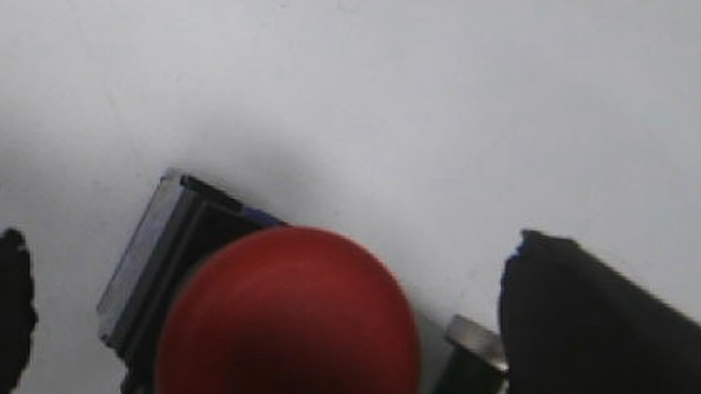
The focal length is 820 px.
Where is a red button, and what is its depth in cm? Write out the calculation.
Position in the image: (287, 368)
Edges: (157, 368), (418, 368)
Apparent span = 418 - 157 = 261 px
Physical span ≈ 3.8 cm
Distance = focal length · physical span / apparent span = 820 · 3.8 / 261 = 11.9 cm
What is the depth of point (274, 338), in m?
0.114
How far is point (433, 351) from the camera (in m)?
0.204
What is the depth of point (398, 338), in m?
0.119
